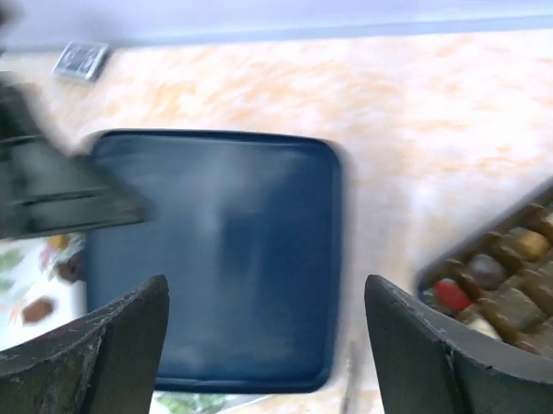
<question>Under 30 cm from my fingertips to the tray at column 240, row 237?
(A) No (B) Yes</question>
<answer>B</answer>
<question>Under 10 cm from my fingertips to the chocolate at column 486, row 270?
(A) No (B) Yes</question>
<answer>A</answer>
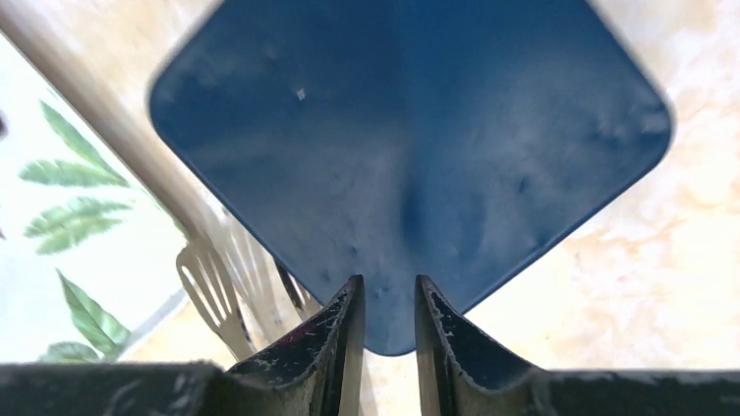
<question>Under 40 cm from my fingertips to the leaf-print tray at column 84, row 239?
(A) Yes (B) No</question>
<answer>A</answer>
